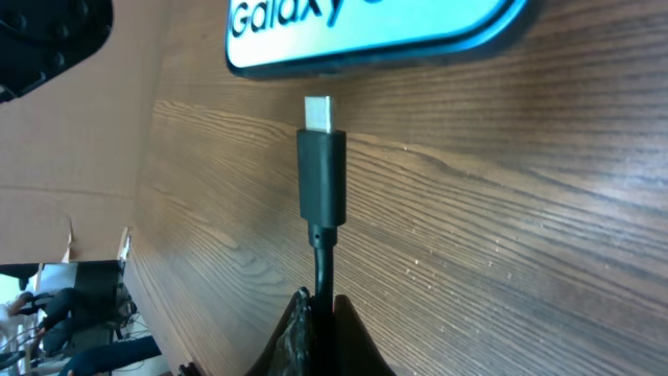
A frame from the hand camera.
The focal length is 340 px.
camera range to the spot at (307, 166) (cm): 8.4
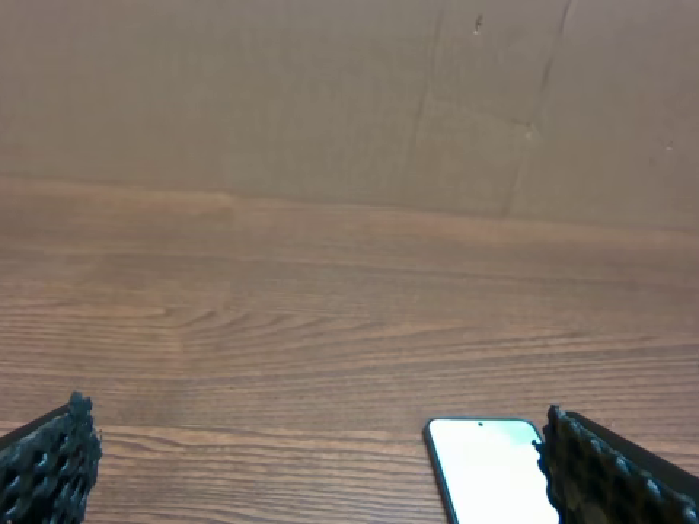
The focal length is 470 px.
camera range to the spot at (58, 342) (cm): 33.5
